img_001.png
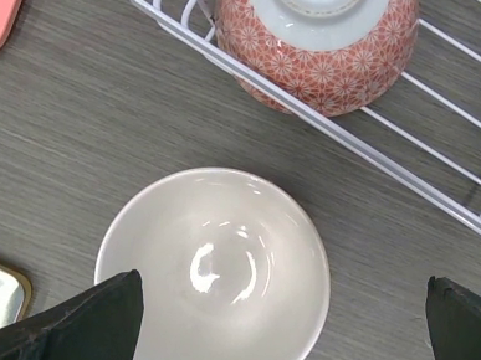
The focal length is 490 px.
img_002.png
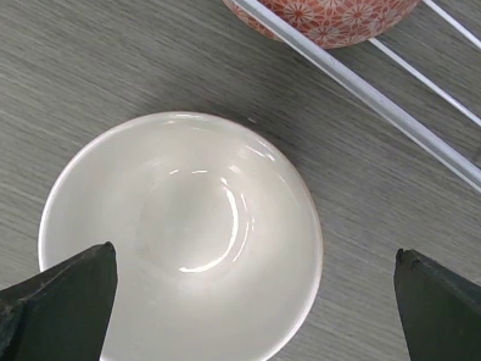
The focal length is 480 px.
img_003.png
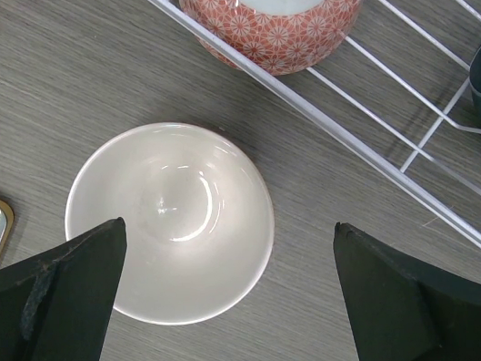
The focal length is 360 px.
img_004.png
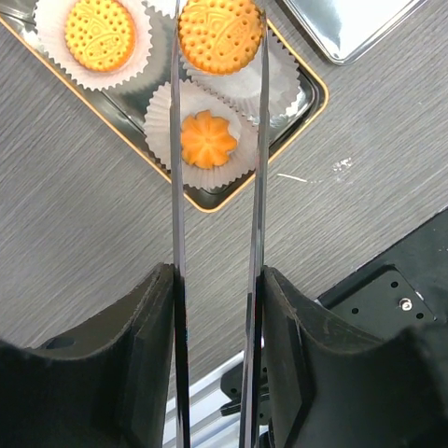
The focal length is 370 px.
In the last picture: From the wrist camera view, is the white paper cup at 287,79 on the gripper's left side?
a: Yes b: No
b: No
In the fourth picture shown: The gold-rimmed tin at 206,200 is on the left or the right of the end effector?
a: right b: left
b: left
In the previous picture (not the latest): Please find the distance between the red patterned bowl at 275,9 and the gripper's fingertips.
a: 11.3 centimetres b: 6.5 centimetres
a: 11.3 centimetres
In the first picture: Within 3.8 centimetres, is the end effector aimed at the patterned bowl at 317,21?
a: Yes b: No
a: Yes
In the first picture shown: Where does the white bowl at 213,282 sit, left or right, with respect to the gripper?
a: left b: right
a: left
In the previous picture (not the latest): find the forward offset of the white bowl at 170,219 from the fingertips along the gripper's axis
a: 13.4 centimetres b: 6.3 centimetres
b: 6.3 centimetres
